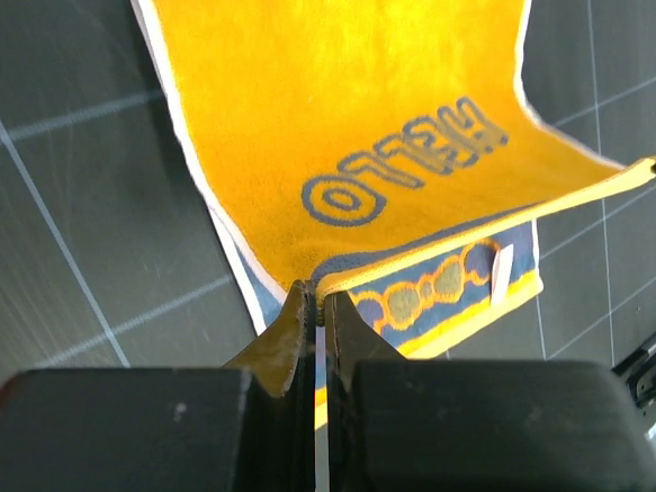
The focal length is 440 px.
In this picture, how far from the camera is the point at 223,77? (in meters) The depth is 0.229 m.
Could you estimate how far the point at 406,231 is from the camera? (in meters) The point at 406,231 sits about 0.200 m away.
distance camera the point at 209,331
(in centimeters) It's 26.3 cm away.
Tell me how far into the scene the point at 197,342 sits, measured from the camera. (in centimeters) Estimated at 26.1 cm.
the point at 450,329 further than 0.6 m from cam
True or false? False.
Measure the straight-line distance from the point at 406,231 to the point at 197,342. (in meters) I get 0.143 m.
